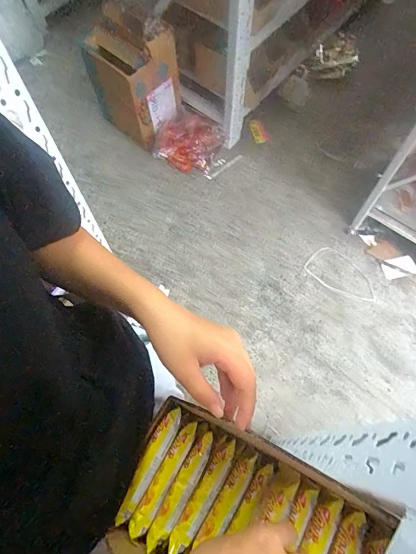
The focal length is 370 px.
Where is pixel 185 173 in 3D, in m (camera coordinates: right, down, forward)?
(-0.098, -0.448, 1.615)

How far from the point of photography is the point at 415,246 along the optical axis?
1389 mm

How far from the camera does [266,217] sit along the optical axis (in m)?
1.54

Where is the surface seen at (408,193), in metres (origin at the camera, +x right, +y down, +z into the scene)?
(0.730, -0.304, 1.365)

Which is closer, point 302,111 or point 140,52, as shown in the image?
point 140,52

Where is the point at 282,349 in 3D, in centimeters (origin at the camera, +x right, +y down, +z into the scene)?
(26.0, 25.4, 131.2)

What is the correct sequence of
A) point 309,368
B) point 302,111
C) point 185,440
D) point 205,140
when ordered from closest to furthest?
point 185,440 → point 309,368 → point 205,140 → point 302,111

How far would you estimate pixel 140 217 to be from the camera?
154.9cm

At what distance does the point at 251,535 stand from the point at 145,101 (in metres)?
1.48

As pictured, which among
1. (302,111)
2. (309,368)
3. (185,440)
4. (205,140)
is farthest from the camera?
(302,111)

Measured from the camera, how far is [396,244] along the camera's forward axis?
4.671ft

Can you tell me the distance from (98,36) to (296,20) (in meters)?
0.88

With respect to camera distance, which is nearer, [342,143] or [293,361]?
[293,361]

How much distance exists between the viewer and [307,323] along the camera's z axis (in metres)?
1.35

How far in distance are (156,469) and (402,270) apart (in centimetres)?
129.2

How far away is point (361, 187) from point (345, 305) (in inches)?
19.18

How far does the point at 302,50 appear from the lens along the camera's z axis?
1.79 metres

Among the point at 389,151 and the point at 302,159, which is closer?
the point at 389,151

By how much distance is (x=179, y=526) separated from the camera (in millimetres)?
401

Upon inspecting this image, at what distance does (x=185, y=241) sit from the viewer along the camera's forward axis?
149.3cm

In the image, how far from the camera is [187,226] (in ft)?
4.99

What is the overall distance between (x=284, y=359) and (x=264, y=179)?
781 millimetres

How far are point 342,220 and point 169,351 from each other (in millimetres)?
1332
